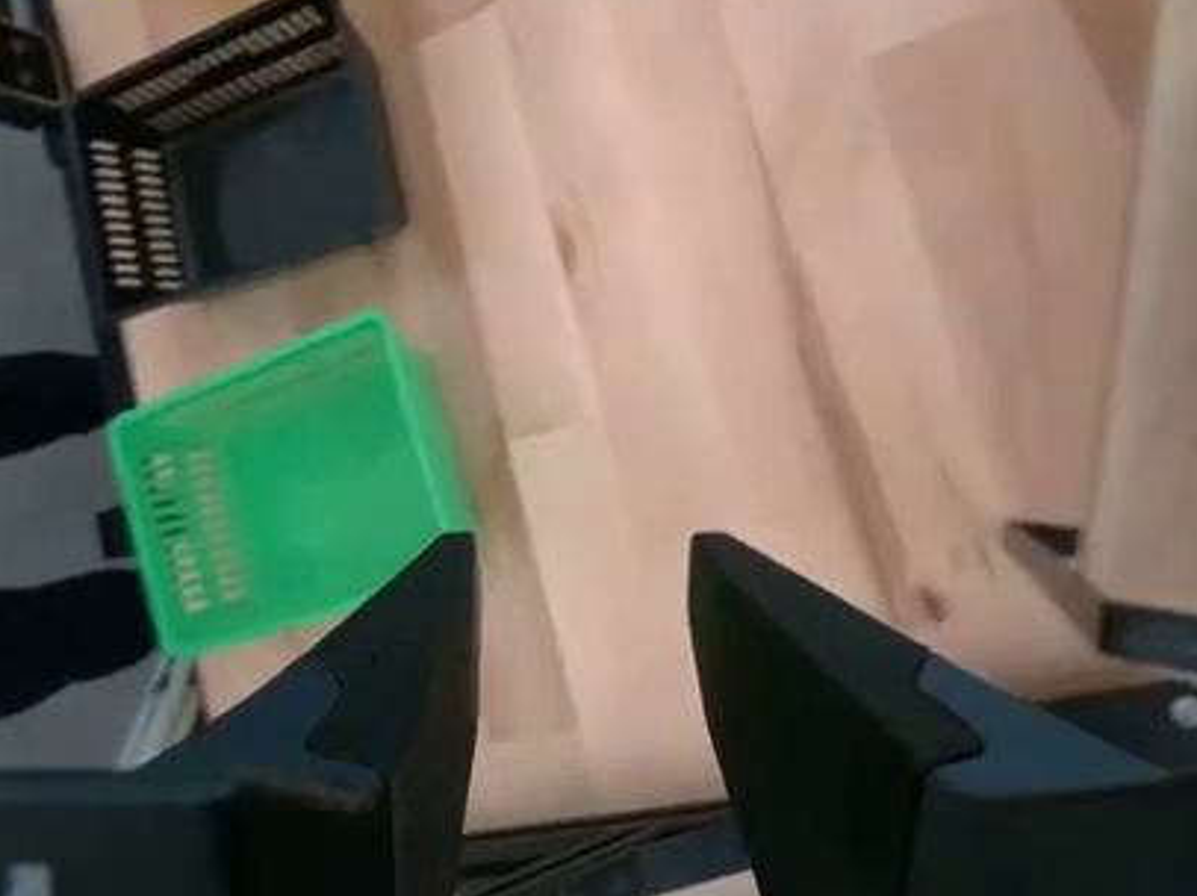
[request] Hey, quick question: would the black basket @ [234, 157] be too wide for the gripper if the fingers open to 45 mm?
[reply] yes
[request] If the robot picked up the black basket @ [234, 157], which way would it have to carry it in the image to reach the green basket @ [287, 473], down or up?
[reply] down
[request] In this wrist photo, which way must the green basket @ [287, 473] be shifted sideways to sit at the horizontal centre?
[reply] right
